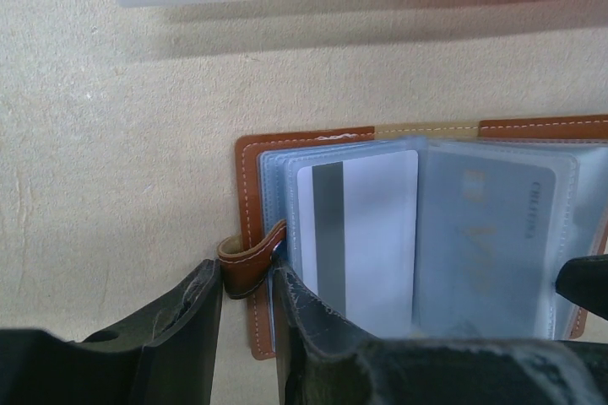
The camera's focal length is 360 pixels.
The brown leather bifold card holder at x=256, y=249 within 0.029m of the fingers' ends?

Yep

